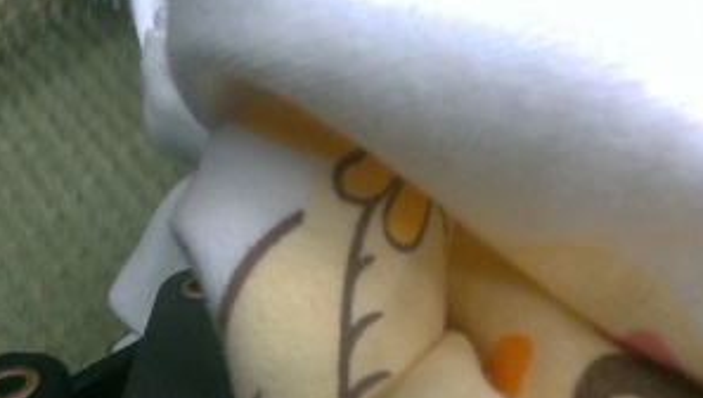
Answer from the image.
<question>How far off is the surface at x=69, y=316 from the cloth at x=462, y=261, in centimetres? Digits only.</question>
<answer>21.8</answer>
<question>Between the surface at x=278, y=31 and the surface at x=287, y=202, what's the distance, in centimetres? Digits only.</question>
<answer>2.0</answer>
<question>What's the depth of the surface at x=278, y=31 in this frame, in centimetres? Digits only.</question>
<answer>5.6</answer>
